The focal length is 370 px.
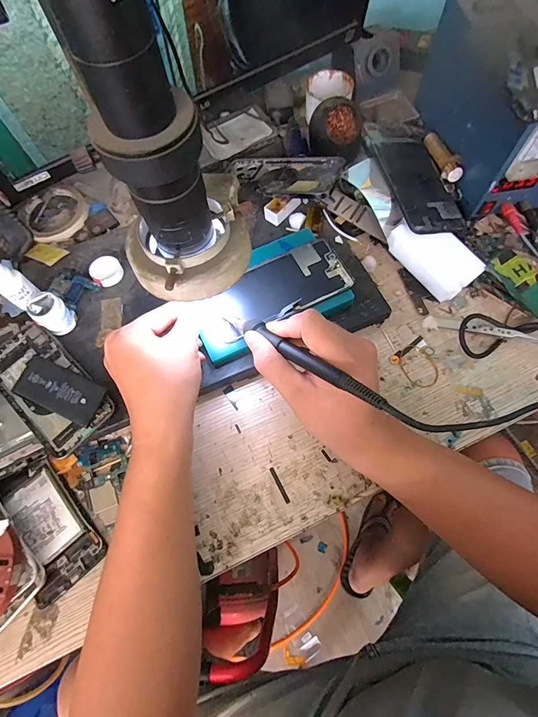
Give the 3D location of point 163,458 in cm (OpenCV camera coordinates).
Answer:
(-8.2, 7.8, 28.5)

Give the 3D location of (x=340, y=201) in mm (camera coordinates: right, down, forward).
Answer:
(88, -196, 454)

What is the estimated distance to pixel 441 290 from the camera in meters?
0.404

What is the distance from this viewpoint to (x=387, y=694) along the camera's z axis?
1.212 ft

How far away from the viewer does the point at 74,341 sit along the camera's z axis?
15.70 inches

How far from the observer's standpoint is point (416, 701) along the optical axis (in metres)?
0.323

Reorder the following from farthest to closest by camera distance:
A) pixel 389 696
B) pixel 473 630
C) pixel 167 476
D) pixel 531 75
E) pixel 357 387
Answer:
1. pixel 473 630
2. pixel 389 696
3. pixel 531 75
4. pixel 167 476
5. pixel 357 387

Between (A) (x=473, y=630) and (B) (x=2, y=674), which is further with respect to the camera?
(A) (x=473, y=630)

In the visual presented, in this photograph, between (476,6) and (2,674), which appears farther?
(476,6)

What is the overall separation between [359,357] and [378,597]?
0.912 meters

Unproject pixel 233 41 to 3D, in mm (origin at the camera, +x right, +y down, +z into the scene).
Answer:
(-40, -361, 416)

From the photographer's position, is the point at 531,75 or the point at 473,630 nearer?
the point at 531,75

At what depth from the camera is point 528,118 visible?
0.330 m

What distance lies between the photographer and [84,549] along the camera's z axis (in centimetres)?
34.1

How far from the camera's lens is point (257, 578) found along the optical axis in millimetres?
744

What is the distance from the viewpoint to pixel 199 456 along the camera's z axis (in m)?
0.370

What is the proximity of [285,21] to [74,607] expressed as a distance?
26.03 inches

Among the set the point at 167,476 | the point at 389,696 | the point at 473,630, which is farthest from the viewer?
the point at 473,630

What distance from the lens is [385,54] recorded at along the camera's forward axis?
1.660 ft

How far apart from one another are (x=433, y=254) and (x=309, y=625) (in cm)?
94.9

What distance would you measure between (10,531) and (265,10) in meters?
0.594

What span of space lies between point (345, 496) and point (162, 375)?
206 mm

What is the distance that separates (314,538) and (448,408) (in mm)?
772
